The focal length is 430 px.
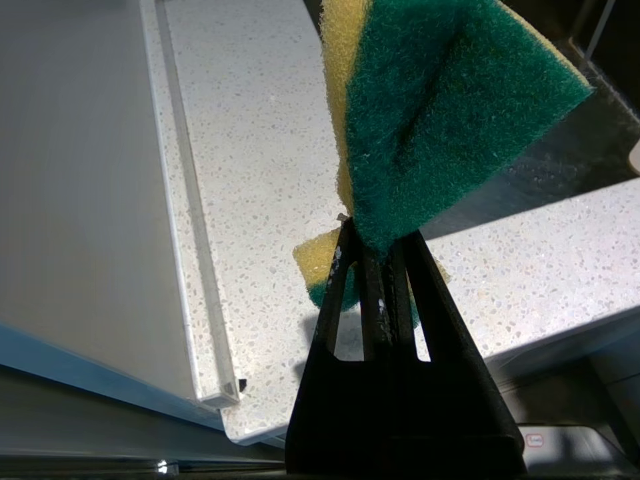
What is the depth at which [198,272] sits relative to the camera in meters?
0.31

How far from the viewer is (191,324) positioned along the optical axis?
0.928 feet

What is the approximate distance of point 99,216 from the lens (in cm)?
20.2

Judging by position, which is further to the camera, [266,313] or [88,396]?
[266,313]

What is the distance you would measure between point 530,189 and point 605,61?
12.04 inches

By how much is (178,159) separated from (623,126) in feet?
2.22

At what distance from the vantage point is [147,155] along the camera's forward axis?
12.29 inches

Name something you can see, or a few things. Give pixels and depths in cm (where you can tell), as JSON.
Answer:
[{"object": "white speckled counter", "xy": [260, 167], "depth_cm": 40.2}, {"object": "yellow-and-green sponge", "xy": [439, 114]}]

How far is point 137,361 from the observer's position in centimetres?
19.5

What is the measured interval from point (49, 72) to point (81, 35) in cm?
7.2

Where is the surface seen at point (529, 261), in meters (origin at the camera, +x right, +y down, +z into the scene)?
(0.168, 0.017, 0.340)

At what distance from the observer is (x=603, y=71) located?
2.351ft

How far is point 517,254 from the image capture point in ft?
1.13

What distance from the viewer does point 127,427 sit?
0.24 m

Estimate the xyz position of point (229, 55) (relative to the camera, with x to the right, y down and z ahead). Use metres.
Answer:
(-0.097, -0.200, 0.476)

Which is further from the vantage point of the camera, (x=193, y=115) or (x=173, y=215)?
(x=193, y=115)

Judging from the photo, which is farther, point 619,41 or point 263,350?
point 619,41

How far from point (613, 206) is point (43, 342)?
0.41 m
